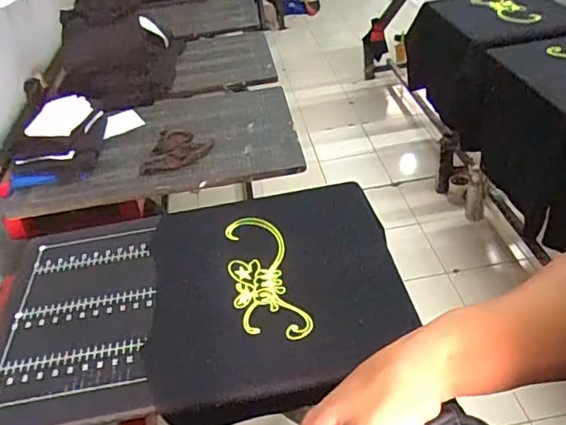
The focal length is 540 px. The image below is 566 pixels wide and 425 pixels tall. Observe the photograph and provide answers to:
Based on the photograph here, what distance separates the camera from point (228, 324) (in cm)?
76.0

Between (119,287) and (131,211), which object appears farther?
(131,211)

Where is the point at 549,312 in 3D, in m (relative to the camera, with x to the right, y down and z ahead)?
(0.196, 0.074, 0.395)

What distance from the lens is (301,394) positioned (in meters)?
0.677

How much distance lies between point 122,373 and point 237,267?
236 millimetres

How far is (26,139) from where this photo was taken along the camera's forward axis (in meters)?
1.109

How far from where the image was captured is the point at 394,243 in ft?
7.540

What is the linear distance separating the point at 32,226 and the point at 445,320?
0.961 meters

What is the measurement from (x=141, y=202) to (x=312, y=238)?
0.423 m

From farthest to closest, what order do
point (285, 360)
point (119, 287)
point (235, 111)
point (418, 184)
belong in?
point (418, 184) → point (235, 111) → point (119, 287) → point (285, 360)

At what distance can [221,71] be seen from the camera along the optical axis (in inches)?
60.17

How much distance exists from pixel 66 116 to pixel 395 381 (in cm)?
111.6

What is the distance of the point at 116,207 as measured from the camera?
111.6cm

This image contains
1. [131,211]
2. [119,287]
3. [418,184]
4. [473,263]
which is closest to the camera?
[119,287]

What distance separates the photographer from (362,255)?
0.859 metres

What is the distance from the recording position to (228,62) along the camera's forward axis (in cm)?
154.6

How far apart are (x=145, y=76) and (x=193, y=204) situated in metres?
0.783

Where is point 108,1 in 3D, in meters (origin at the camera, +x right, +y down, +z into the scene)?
(-0.523, -0.632, 1.612)

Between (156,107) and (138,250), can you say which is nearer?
(138,250)

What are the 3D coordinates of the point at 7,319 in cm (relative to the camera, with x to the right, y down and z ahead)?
(-43.4, 16.8, 84.0)

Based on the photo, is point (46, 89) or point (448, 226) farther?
point (448, 226)

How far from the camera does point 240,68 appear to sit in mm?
1537

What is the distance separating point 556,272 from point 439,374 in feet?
0.467
